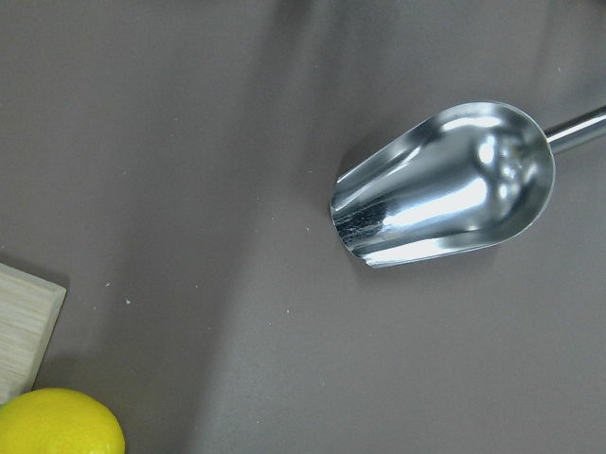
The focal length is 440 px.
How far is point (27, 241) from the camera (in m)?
0.32
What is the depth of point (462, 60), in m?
0.32
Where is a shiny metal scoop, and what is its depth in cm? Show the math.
Position in the image: (461, 182)
Edges: (458, 106), (484, 246)
Span in the image = sqrt((484 - 458)^2 + (246 - 106)^2) = 142 px
Actual span: about 10.0 cm
Distance = focal length * actual span / span in the image = 440 * 10.0 / 142 = 31.0 cm
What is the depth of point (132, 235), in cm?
32.1
